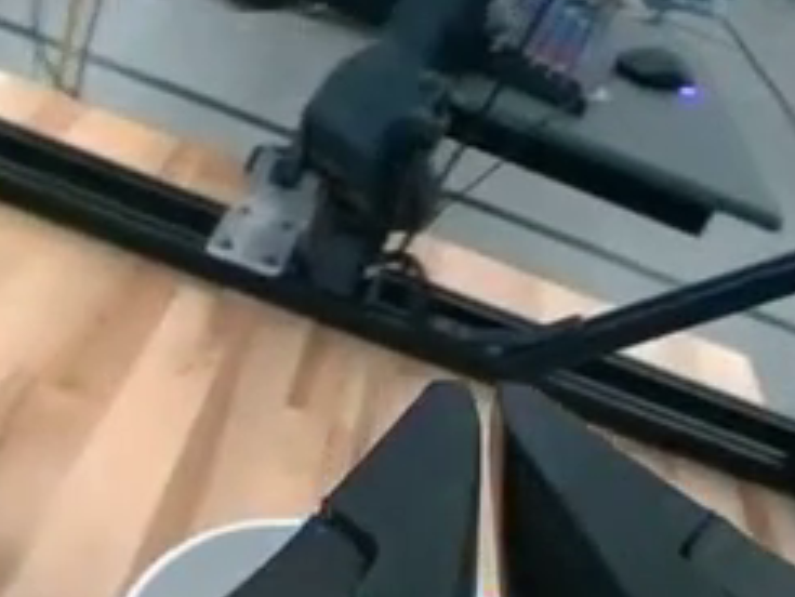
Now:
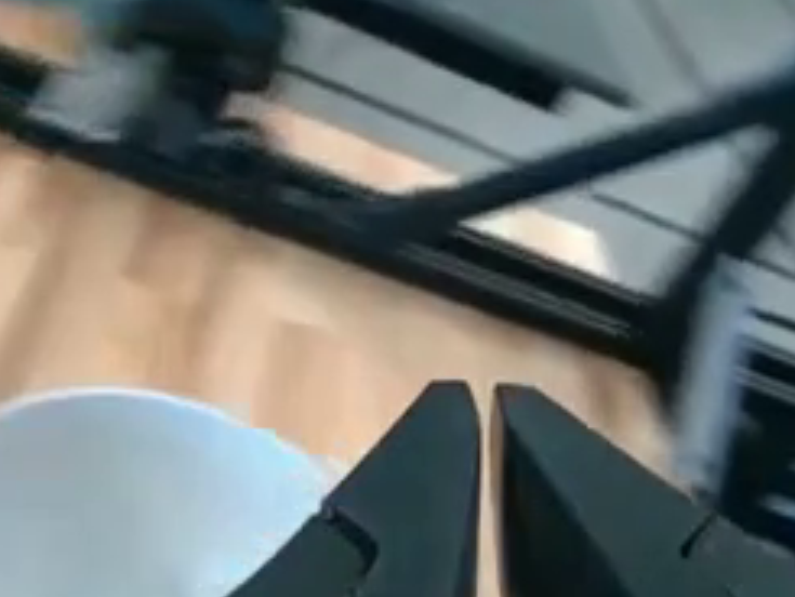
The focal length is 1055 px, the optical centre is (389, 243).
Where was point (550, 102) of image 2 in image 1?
[698, 227]
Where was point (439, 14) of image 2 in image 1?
[578, 142]
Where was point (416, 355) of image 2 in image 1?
hidden
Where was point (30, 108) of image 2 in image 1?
[206, 247]
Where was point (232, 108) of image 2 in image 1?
[390, 241]
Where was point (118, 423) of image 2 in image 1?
hidden
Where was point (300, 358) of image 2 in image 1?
hidden
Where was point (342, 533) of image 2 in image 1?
on the gripper
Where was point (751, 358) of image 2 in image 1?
out of view
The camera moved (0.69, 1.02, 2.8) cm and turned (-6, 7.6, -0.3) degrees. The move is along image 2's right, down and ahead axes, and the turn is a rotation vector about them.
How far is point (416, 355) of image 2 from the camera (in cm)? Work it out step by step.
Same point in image 1: hidden, so can't triangulate
Estimated depth: about 64.3 cm
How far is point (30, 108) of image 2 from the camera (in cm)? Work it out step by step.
Same point in image 1: (206, 247)
Lens distortion: small
With the camera's turn undone = (206, 247) rotated by (6, -7.6, 0.3) degrees = (56, 133)
Parallax in x = 56 - 30 = 26 px
Pixels from centre = 56 - 389 = -333 px
Depth = (focal length * move right - pixels from centre * move ahead) / parallax = (1055 * 0.69 - (-333) * 2.8) / 26 = (727.95 - (-932.4)) / 26 = 1660.35 / 26 = 63.9 cm
